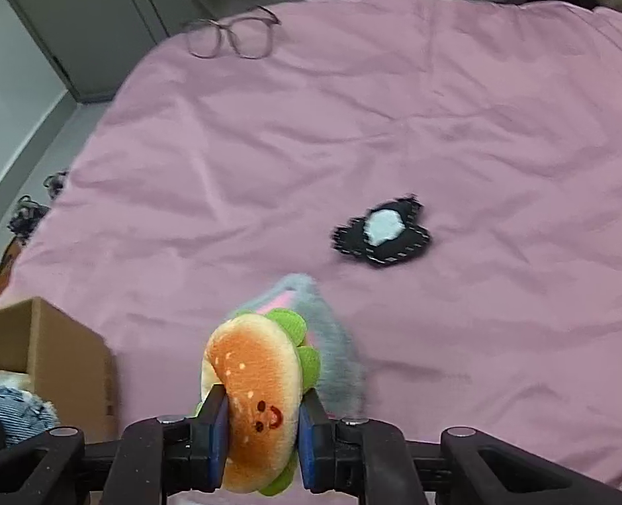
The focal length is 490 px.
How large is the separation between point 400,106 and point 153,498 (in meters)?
0.413

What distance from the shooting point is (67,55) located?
1389 mm

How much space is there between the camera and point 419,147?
39.3cm

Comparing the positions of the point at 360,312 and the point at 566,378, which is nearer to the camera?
the point at 566,378

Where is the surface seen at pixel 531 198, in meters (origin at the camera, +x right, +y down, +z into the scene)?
(0.161, -0.041, 0.334)

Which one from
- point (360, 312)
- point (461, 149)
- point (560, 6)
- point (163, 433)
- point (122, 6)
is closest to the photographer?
point (163, 433)

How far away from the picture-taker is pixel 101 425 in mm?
297

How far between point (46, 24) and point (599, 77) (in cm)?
152.9

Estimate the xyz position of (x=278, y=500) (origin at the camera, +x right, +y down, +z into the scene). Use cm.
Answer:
(-1.7, 14.6, 26.5)

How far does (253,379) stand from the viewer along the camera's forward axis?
0.415ft

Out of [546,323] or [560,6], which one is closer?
[546,323]

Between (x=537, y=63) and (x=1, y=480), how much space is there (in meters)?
0.486

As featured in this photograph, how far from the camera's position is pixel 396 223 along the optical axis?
340 millimetres

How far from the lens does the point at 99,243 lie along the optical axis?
0.430 meters

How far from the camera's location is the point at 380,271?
1.104 feet

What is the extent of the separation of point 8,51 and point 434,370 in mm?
1577

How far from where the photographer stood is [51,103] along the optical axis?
1.457m

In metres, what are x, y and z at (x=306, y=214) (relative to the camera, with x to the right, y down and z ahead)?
(-0.003, -0.030, 0.386)

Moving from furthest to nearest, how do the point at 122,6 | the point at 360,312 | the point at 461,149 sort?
1. the point at 122,6
2. the point at 461,149
3. the point at 360,312

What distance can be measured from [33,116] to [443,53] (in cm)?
142.7

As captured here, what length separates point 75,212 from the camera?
1.523 feet

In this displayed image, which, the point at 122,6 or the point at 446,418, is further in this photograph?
the point at 122,6

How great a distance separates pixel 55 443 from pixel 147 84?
55.8cm
